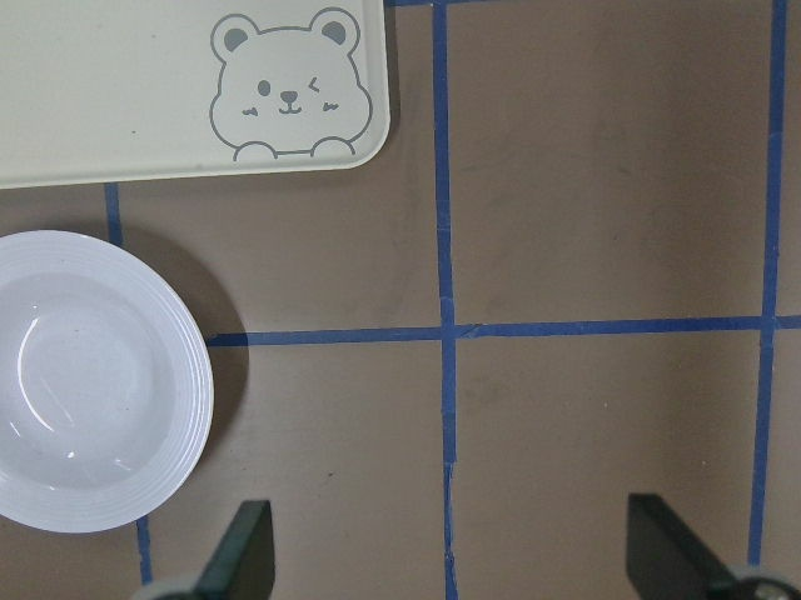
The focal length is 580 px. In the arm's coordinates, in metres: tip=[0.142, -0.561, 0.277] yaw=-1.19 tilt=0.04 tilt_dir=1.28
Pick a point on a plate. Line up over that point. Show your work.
Plate: pixel (107, 393)
Spot straight below the gripper: (431, 351)
Gap right in the image ≈ -0.246 m
Gap up in the image ≈ -0.029 m
Image right, in the arm's axes = (cos(yaw), sin(yaw)) = (cos(-1.19), sin(-1.19)) = (0.372, -0.928)
Image up, in the arm's axes = (-sin(yaw), cos(yaw)) = (0.928, 0.372)
Move = gap right · image right + gap up · image up = -0.246 · (0.372, -0.928) + (-0.029) · (0.928, 0.372) = (-0.118, 0.218) m
New position = tip + move = (0.142, -0.561) + (-0.118, 0.218) = (0.024, -0.343) m
Length of the move = √((-0.118)² + 0.218²) = 0.248 m
Already lined up (within 0.02 m)? 0.248 ≥ 0.02, so no
